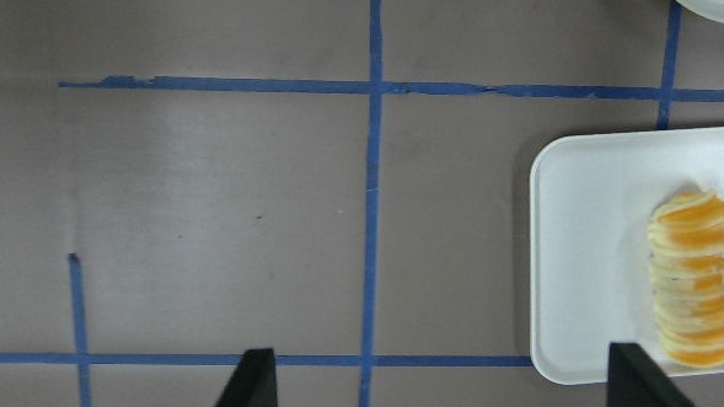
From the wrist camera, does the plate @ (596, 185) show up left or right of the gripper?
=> Right
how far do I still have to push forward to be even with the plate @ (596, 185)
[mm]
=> 320 mm
